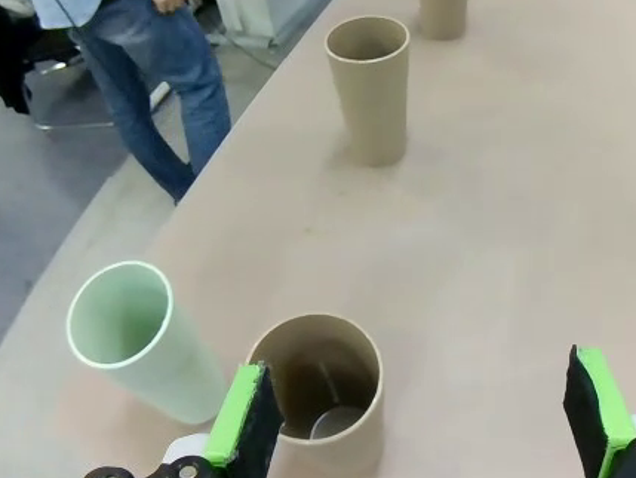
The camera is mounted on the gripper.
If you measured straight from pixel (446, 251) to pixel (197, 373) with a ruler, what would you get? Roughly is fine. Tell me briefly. 28 centimetres
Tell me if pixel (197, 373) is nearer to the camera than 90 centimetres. yep
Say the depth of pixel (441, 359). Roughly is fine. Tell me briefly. Approximately 47 centimetres.
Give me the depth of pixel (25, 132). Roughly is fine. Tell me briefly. Around 244 centimetres.
